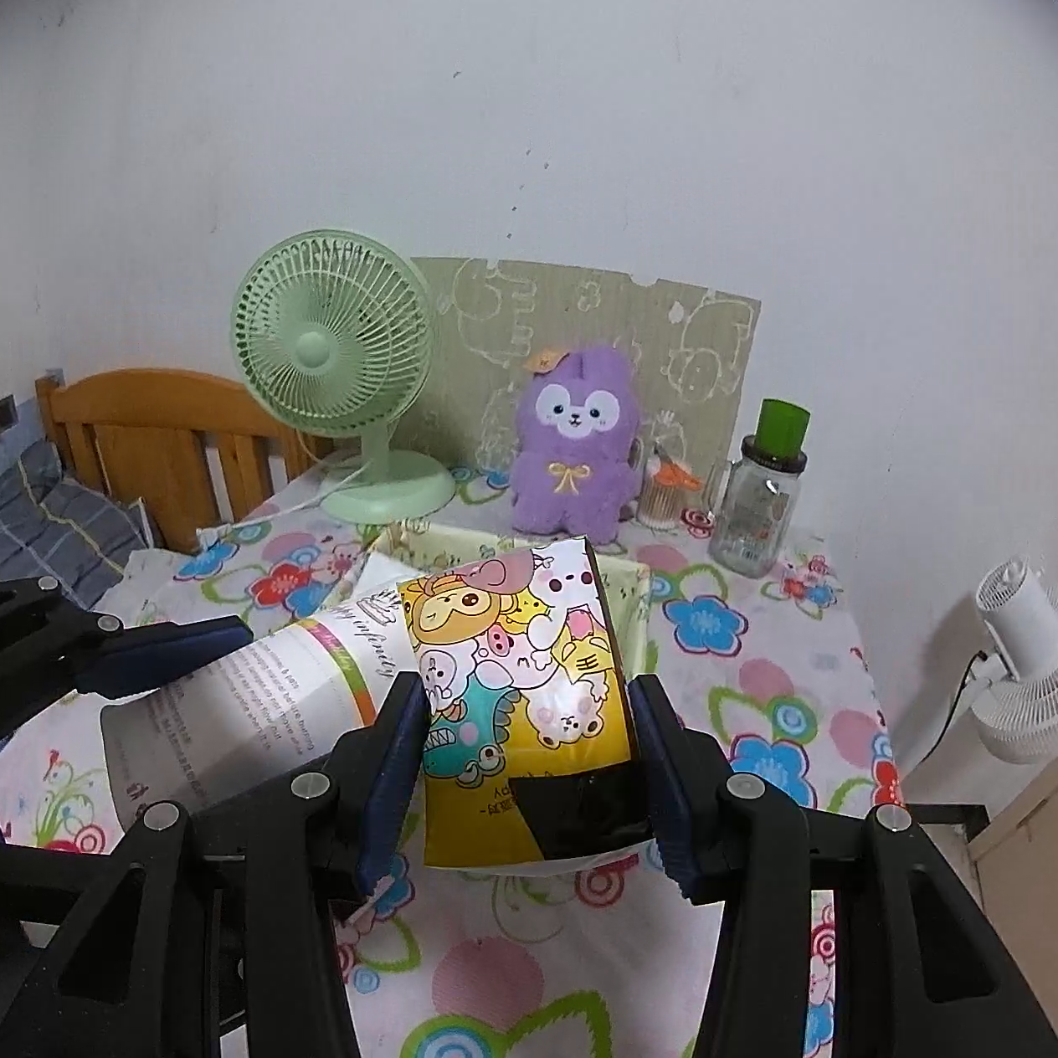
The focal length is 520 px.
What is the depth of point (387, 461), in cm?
61.1
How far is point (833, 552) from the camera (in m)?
0.638
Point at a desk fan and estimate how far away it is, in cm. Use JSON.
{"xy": [332, 317], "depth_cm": 40.4}
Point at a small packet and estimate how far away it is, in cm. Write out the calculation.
Position in the image: (528, 748)
Edge pixels: (429, 728), (623, 695)
Span in the image = √((623 - 429)² + (728 - 695)²) = 197 px
Physical span ≈ 4.1 cm
Distance = focal length × physical span / span in the image = 520 × 4.1 / 197 = 10.8 cm
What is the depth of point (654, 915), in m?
0.242
